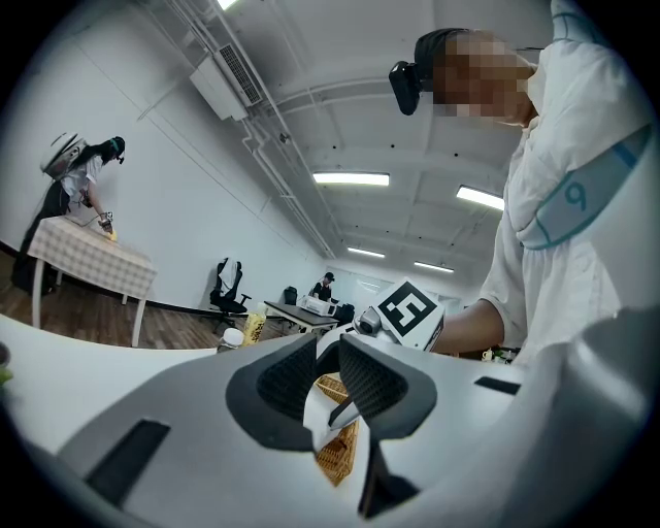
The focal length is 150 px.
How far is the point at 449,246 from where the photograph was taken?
4370mm

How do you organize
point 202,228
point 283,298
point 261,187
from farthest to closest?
point 283,298 → point 261,187 → point 202,228

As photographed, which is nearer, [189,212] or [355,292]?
[189,212]

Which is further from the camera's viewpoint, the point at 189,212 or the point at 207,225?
the point at 207,225

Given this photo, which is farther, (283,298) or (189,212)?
(283,298)

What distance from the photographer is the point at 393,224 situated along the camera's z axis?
4508 mm

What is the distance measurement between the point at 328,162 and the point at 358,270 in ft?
12.863

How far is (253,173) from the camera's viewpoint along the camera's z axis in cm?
259.7

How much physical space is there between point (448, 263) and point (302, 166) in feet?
18.526

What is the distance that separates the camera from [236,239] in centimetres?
267.6

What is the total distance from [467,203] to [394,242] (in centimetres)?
264.0

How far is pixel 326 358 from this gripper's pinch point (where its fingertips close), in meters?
0.111

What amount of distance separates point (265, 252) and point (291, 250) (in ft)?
3.162

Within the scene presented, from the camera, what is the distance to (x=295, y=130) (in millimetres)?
2359

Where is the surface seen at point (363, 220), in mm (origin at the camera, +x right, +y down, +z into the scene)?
(1080, -1290, 4878)

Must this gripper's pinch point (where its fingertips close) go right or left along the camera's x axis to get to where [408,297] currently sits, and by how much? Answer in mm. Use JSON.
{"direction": "right", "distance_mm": 85}

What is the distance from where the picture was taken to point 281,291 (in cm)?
425.6

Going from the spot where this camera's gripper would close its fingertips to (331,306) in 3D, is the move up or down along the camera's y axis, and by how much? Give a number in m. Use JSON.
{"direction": "down", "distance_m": 0.862}

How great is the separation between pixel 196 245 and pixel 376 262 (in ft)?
17.578

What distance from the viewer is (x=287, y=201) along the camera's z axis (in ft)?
10.814

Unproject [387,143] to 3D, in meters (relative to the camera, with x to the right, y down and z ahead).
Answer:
(0.963, -1.962, 2.180)

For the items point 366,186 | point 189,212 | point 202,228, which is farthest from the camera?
point 366,186

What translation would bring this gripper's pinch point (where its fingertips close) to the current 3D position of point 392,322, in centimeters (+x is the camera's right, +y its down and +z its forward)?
(6.2, 1.7, 5.2)

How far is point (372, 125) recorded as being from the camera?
193.6 centimetres

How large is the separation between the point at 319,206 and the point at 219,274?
11.137 feet

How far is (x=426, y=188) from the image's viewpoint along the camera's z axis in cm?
279.3

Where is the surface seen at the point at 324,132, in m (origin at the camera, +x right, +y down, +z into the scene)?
(-0.101, -2.257, 2.298)
